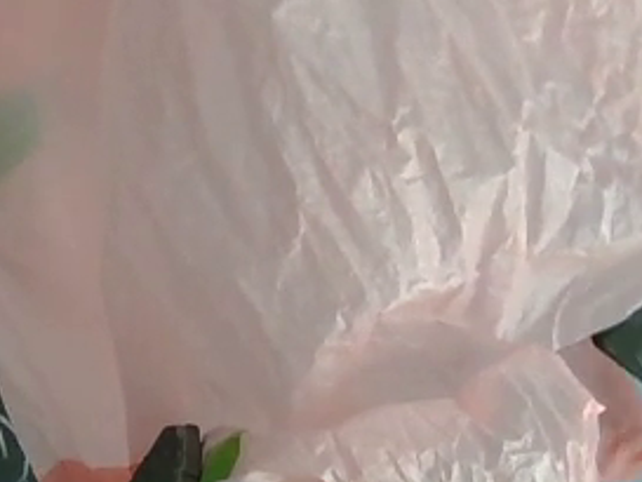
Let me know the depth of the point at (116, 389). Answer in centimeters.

~16 cm.

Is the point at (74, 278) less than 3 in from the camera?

No.

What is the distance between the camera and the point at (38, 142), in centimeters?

~16 cm.

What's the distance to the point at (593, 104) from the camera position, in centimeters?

~19 cm.

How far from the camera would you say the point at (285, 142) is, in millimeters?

~165 mm.

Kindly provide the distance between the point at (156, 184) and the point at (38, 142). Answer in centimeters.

~2 cm.

